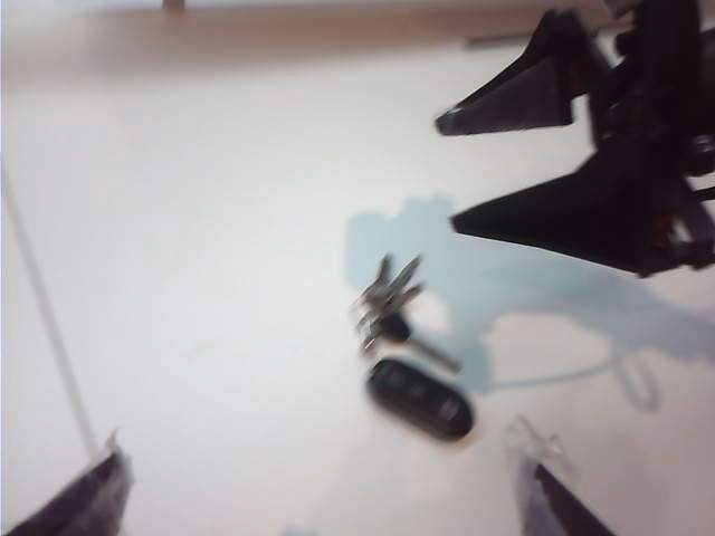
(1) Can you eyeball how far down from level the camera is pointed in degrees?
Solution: 49 degrees
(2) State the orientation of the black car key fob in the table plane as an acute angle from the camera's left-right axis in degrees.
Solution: 27 degrees
